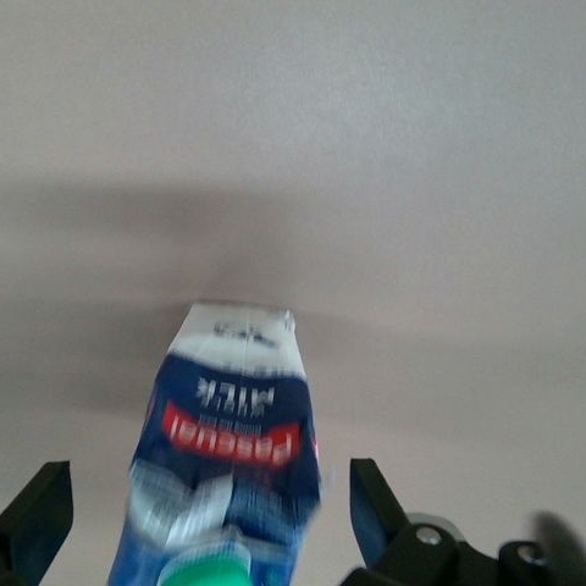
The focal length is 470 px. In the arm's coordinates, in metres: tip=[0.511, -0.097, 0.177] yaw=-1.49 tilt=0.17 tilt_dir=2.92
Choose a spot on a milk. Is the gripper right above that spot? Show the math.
Milk: pixel (228, 463)
Going straight down, the gripper lands at: (211, 466)
Offset right in the image ≈ 0.006 m
Offset up in the image ≈ 0.004 m
Image right, in the arm's axes = (cos(yaw), sin(yaw)) = (cos(-1.49), sin(-1.49)) = (0.081, -0.997)
Image up, in the arm's axes = (-sin(yaw), cos(yaw)) = (0.997, 0.081)
Move = offset right × image right + offset up × image up = 0.006 × (0.081, -0.997) + 0.004 × (0.997, 0.081) = (0.004, -0.006) m
Goal = tip + move = (0.511, -0.097) + (0.004, -0.006) = (0.515, -0.103) m
Length of the move = √(0.004² + (-0.006)²) = 0.007 m
Lined up (within 0.02 m)? 0.007 < 0.02, so yes
